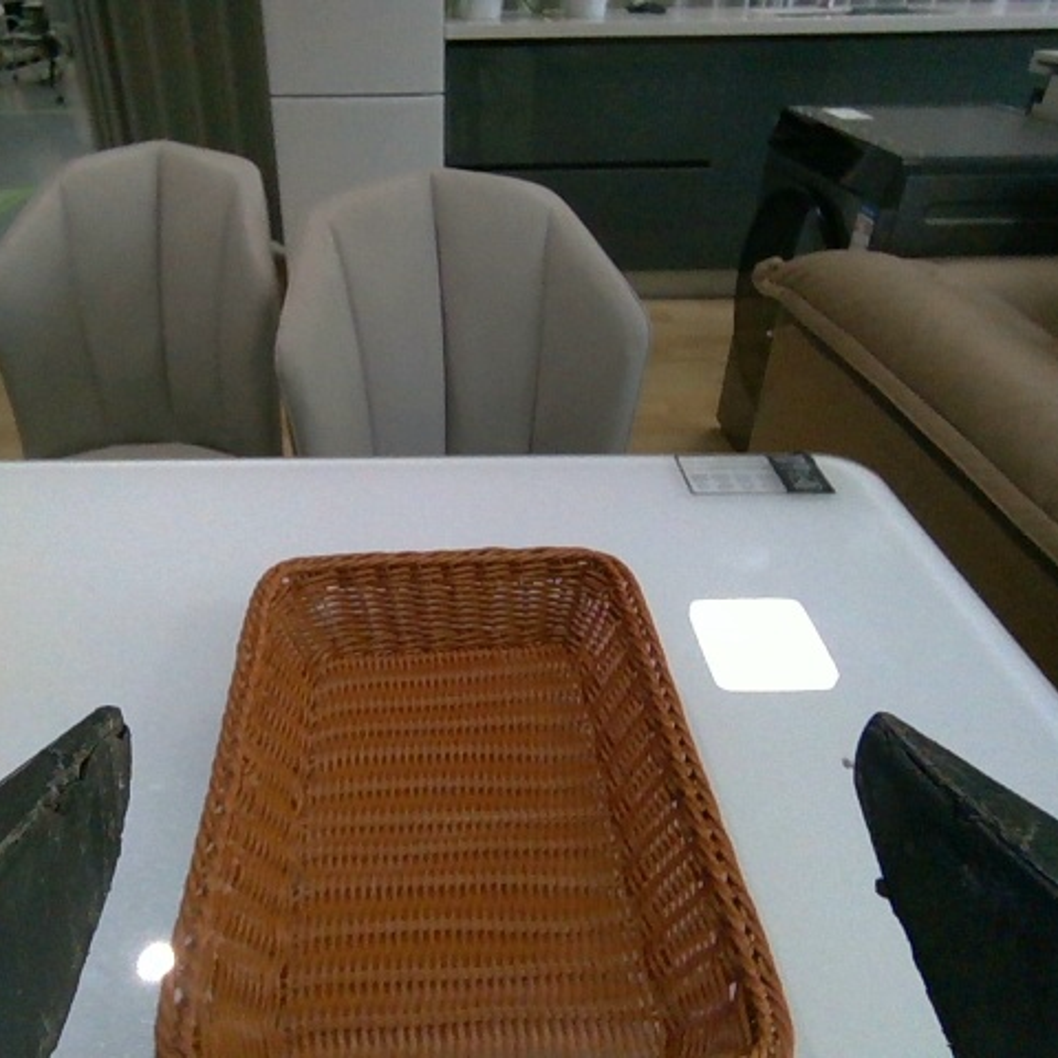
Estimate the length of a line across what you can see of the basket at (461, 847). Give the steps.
Actual size ≈ 24.0 cm
Edge pixels: (206, 803), (713, 803)
Size in the image = 713 − 206 = 507 px
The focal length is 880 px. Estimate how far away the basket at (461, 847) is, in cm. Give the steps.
Distance = focal length × actual size / size in the image = 880 × 24.0 / 507 = 41.7 cm
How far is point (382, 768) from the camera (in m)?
0.502
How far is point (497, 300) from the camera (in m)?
1.041
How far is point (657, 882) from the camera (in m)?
0.420
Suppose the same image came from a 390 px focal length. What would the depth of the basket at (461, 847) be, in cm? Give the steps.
Distance = focal length × actual size / size in the image = 390 × 24.0 / 507 = 18.5 cm
